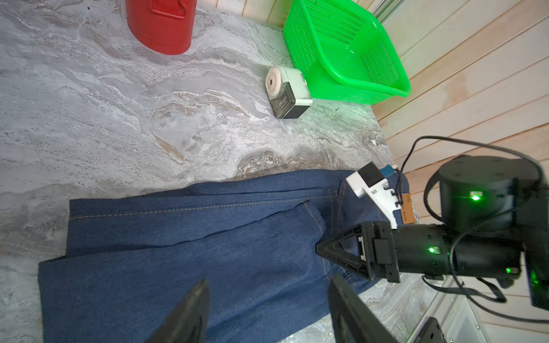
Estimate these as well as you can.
Operator: I want to know the distance between the gripper fingertips and the denim at pixel x=179, y=243. (Unit: cm)
Write 'null' for anything that's not in the picture.
Robot: 17.1 cm
